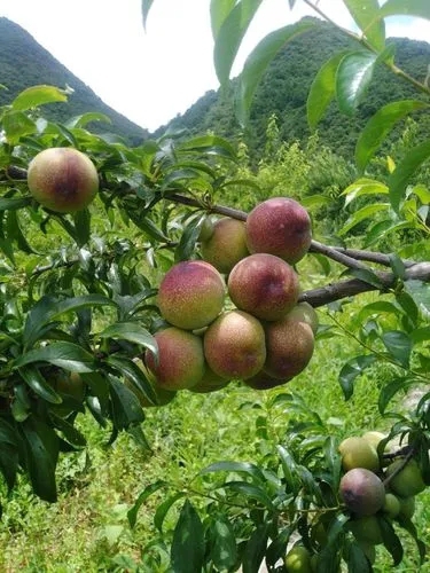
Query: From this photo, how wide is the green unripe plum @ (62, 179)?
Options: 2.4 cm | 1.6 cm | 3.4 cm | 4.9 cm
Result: 4.9 cm
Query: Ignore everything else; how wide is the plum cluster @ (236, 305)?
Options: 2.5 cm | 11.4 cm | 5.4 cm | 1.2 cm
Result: 11.4 cm
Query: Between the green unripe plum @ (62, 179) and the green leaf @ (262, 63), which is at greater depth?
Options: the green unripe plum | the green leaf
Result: the green unripe plum
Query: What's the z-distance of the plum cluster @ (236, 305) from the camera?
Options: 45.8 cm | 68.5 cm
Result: 68.5 cm
